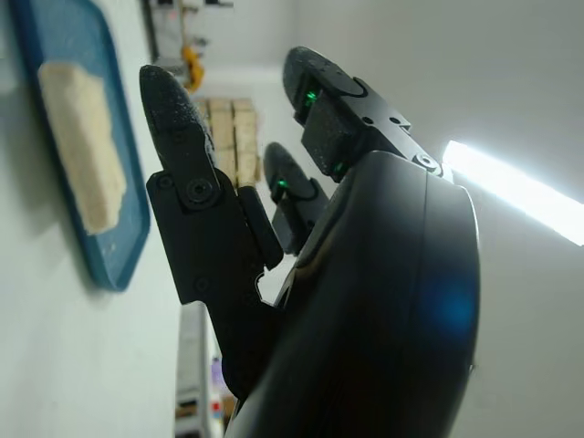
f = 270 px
From the look of it, the point at <222, 221> is 7.7 cm from the camera.
